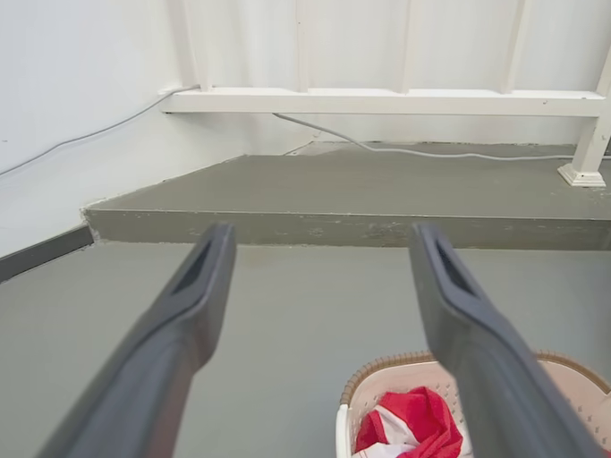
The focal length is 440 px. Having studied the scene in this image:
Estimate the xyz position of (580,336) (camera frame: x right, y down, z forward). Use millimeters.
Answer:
(416, 164, 657)

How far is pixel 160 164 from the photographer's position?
903mm

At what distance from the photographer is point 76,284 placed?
2.564ft

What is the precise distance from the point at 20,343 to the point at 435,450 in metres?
0.624

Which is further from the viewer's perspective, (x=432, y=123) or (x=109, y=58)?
(x=432, y=123)

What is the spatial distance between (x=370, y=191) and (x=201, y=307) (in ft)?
2.685

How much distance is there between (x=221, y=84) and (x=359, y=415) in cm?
69.5

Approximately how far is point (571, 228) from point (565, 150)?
12.68 inches

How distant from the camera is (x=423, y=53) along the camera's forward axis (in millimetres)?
868

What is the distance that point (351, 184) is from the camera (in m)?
0.906

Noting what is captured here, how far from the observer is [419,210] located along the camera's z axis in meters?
0.819

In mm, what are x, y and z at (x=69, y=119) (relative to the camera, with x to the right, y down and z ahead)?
(-409, -191, 744)

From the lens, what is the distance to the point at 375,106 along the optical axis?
2.697ft

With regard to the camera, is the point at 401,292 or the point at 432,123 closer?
the point at 401,292

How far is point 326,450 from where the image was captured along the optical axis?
1.747 ft

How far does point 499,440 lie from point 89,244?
935mm

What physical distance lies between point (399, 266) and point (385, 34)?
0.450 metres

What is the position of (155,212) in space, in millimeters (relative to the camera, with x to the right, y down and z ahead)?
(-289, -33, 839)

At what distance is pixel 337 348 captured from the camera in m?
0.657

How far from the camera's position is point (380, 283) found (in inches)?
30.15

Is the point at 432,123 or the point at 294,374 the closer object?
the point at 294,374
